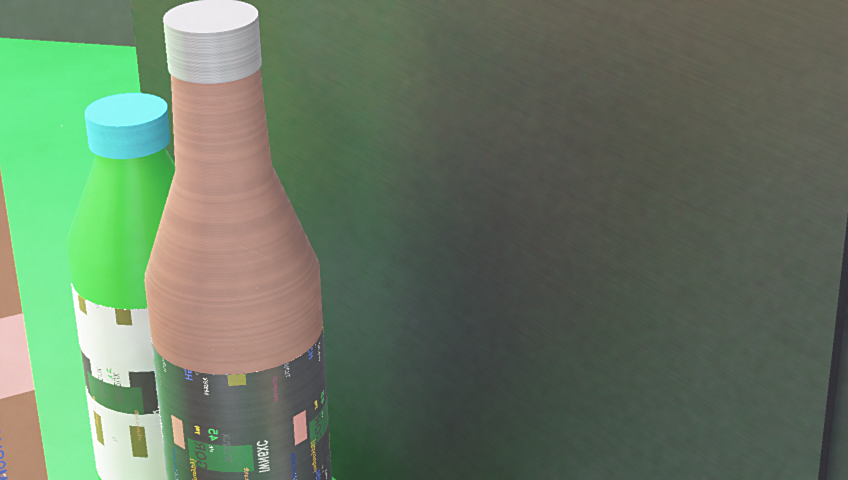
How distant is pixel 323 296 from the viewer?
26.01 inches

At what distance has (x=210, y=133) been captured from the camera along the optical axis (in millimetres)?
537

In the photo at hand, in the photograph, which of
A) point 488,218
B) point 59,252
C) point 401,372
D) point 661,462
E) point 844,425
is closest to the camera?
point 844,425

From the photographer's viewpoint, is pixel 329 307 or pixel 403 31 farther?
pixel 329 307

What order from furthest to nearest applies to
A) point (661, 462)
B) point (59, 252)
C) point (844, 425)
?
point (59, 252) > point (661, 462) > point (844, 425)

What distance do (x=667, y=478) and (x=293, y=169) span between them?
0.209 meters

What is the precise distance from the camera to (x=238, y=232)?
0.548 meters

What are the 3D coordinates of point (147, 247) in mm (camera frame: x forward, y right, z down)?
(620, -102, 3)

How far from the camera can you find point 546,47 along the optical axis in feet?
1.636

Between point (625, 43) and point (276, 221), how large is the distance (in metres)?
0.145

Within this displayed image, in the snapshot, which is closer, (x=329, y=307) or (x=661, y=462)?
(x=661, y=462)

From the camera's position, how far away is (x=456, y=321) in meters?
0.586

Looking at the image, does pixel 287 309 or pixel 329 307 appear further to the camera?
pixel 329 307

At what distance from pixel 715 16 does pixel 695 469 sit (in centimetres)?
14.2

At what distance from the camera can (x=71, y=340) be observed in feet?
2.640

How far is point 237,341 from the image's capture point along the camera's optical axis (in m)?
0.557

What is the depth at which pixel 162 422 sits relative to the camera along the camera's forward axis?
59.3 cm

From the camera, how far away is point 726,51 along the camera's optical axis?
1.436 feet

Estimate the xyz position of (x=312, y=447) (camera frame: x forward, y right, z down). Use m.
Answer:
(0.593, -0.039, 0.073)

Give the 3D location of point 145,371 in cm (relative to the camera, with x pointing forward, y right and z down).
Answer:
(64.1, -10.6, 5.0)

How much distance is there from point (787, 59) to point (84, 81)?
2.419 ft

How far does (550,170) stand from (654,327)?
0.192 feet

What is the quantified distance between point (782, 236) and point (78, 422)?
0.398 m
